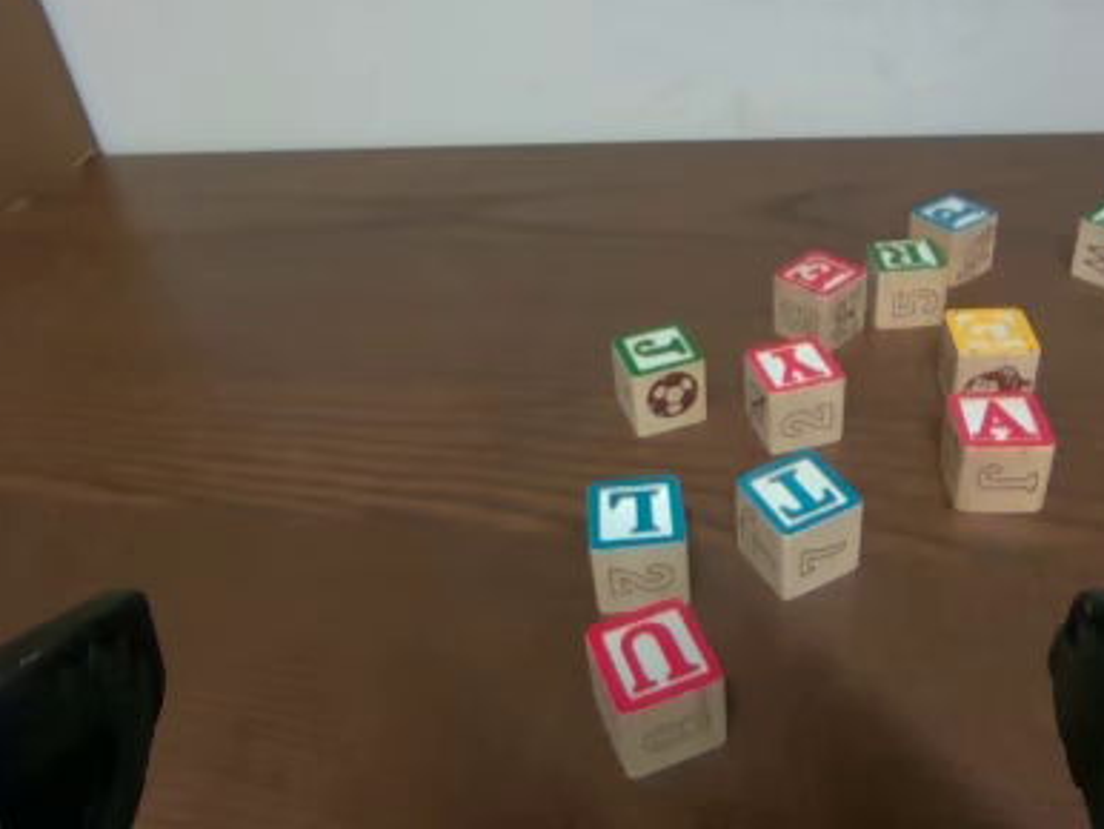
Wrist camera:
- Would the block at (659,676) go between two walls 1 cm apart?
- nope
- What depth does the camera see the block at (659,676) at? Round it.
- 24 cm
